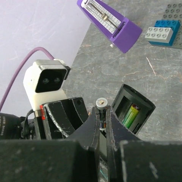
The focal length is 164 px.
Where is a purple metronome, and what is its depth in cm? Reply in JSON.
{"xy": [112, 22], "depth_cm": 46.9}
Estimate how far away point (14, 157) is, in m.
0.032
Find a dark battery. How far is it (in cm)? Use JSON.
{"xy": [101, 103], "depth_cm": 13.6}
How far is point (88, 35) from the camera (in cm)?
70.0
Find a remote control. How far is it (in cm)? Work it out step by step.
Location: (142, 104)
Opposite edges: (115, 98), (146, 120)
Span in the image = sqrt((146 - 115)**2 + (120 - 98)**2) = 38 px
Physical span ~ 3.8 cm
Distance = focal length * physical span / span in the image = 164 * 3.8 / 38 = 16.4 cm
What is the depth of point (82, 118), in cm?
23.3
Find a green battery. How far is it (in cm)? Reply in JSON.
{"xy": [130, 114], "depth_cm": 16.1}
